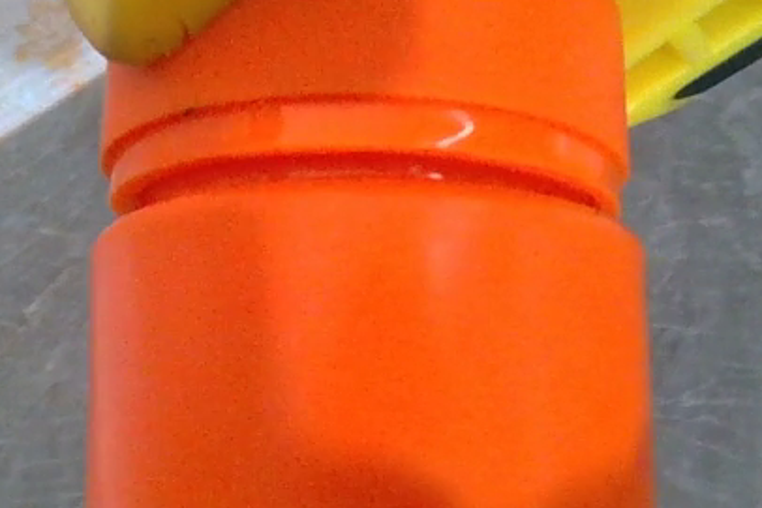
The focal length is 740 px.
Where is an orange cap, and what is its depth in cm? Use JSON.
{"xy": [426, 36], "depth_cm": 5.3}
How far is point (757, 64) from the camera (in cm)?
41.7
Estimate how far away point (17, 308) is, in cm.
36.1
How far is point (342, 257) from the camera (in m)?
0.05
